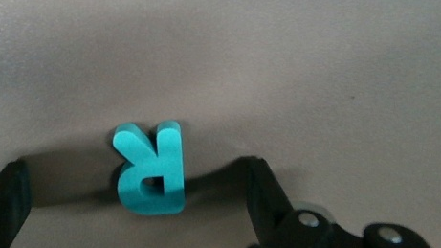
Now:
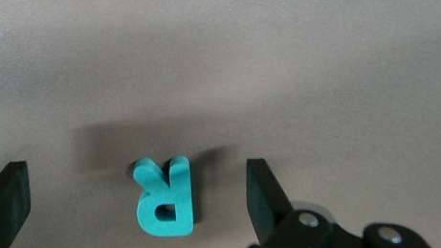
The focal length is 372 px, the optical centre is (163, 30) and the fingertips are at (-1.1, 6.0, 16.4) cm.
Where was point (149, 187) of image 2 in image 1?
[133, 156]
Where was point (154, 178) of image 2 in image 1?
[139, 146]
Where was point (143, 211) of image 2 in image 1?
[126, 184]
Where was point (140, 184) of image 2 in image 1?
[121, 153]
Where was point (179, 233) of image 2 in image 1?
[167, 210]
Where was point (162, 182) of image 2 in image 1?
[148, 150]
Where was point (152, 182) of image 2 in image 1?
[136, 150]
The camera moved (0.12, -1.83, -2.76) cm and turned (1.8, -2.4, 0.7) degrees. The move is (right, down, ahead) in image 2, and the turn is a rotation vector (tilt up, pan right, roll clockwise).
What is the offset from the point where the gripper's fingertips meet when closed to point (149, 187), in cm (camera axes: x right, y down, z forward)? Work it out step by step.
Same point in image 1: (133, 156)
Lens distortion: small
With the camera's turn undone = (133, 156) rotated by (-1.8, 2.4, -0.7) degrees = (150, 169)
Shift in y = 169 - 187 = -18 px
Pixels from centre = 169 - 30 = 139 px
Depth = (focal length × move down - pixels from centre × move ahead) / shift = (372 × (-1.83) - 139 × (-2.76)) / (-18) = (-680.76 - (-383.64)) / (-18) = -297.12 / (-18) = 16.5 cm
Right of the camera = (x - centre x) × depth / focal length = (149 - 163) × 16.5 / 372 = -0.6 cm
Down from the camera = (y - centre y) × depth / focal length = (187 - 30) × 16.5 / 372 = 7.0 cm
From the fingertips = (right, down, depth) - fingertips = (-0.6, 7.0, 16.5) - (-1.1, 6.0, 16.4) = (0.5, 1.0, 0.1) cm
Between the fingers? maybe
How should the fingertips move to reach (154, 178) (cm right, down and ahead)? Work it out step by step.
Same point in image 1: (139, 146)
Lens distortion: small
With the camera's turn undone = (139, 146) rotated by (-1.8, 2.4, -0.7) degrees = (156, 159)
Shift in y = 159 - 178 = -19 px
Pixels from centre = 159 - 30 = 129 px
Depth = (focal length × move down - pixels from centre × move ahead) / shift = (372 × (-1.83) - 129 × (-2.76)) / (-19) = (-680.76 - (-356.04)) / (-19) = -324.72 / (-19) = 17.1 cm
Right of the camera = (x - centre x) × depth / focal length = (154 - 163) × 17.1 / 372 = -0.4 cm
Down from the camera = (y - centre y) × depth / focal length = (178 - 30) × 17.1 / 372 = 6.8 cm
From the fingertips = (right, down, depth) - fingertips = (-0.4, 6.8, 17.1) - (-1.1, 6.0, 16.4) = (0.7, 0.8, 0.7) cm
Between the fingers? maybe
